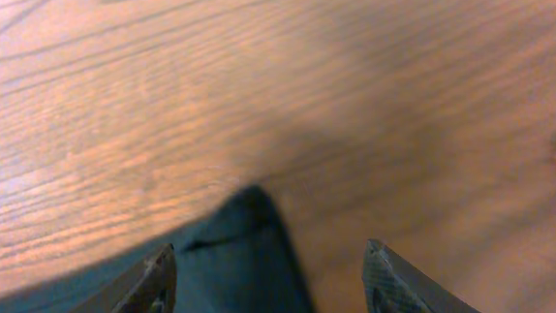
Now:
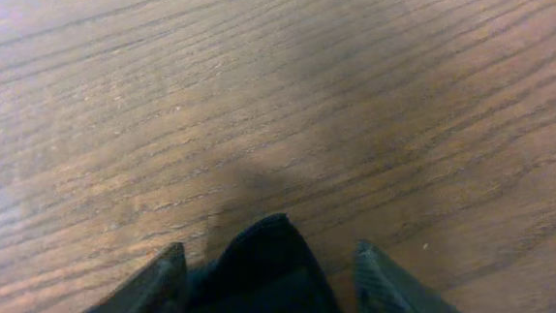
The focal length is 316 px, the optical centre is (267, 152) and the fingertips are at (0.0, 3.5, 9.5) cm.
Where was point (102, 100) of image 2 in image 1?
[132, 94]
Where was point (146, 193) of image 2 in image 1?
[165, 167]
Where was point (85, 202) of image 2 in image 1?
[120, 172]
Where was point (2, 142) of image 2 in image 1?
[58, 125]
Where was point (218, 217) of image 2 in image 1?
[216, 186]
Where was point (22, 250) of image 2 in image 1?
[75, 206]
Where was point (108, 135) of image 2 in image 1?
[137, 122]
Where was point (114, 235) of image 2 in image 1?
[140, 197]
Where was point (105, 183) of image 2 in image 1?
[134, 158]
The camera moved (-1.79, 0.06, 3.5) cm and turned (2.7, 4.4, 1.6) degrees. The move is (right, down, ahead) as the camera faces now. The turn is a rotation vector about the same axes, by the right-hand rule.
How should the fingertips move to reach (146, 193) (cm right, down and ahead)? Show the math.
Same point in image 1: (165, 167)
Lens distortion: small
Without the rotation = (165, 167) rotated by (-2.7, -4.4, -1.6) degrees = (138, 186)
Disparity in x = 138 − 146 = -8 px, too small to triangulate
Depth ≈ 12.7 cm
Right of the camera = (x − centre x) × depth ÷ focal length = (146 − 267) × 12.7 ÷ 316 = -4.9 cm
Down from the camera = (y − centre y) × depth ÷ focal length = (193 − 152) × 12.7 ÷ 316 = 1.6 cm
From the fingertips = (right, down, depth) − fingertips = (-4.9, 1.6, 12.7) − (0.0, 3.5, 9.5) = (-4.9, -1.9, 3.2) cm
If I closed now, would that point be between the fingertips? no
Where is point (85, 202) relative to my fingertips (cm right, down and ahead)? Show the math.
Same point in image 1: (120, 172)
Lens distortion: small
Without the rotation = (120, 172) rotated by (-2.7, -4.4, -1.6) degrees = (89, 193)
Disparity in y = 193 − 202 = -9 px, too small to triangulate
Depth ≈ 13.1 cm
Right of the camera = (x − centre x) × depth ÷ focal length = (85 − 267) × 13.1 ÷ 316 = -7.5 cm
Down from the camera = (y − centre y) × depth ÷ focal length = (202 − 152) × 13.1 ÷ 316 = 2.1 cm
From the fingertips = (right, down, depth) − fingertips = (-7.5, 2.1, 13.1) − (0.0, 3.5, 9.5) = (-7.5, -1.4, 3.6) cm
If I closed now, would that point be between the fingertips? no
